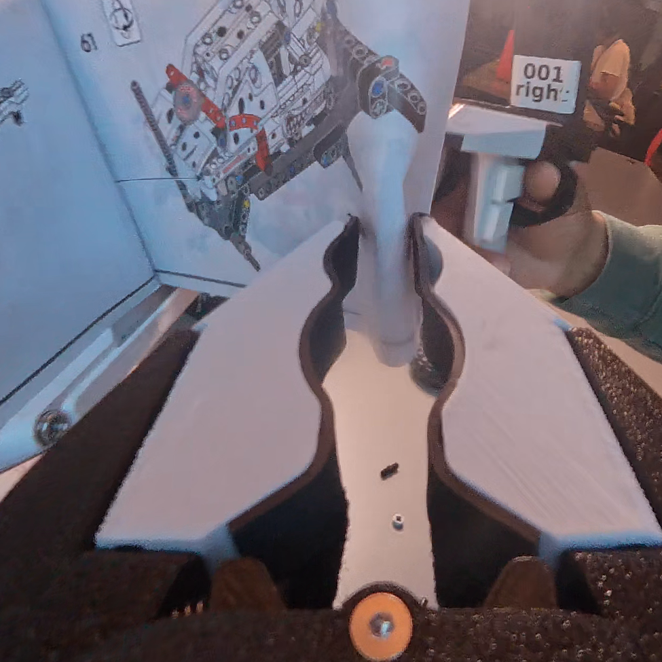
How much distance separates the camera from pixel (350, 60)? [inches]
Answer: 5.2 in
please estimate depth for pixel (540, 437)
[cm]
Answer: 7.5 cm
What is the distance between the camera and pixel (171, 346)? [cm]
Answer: 9.7 cm
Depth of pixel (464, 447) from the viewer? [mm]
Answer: 75 mm
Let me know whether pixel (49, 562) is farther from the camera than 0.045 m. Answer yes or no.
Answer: Yes
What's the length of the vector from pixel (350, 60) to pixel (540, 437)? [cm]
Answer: 10.5 cm
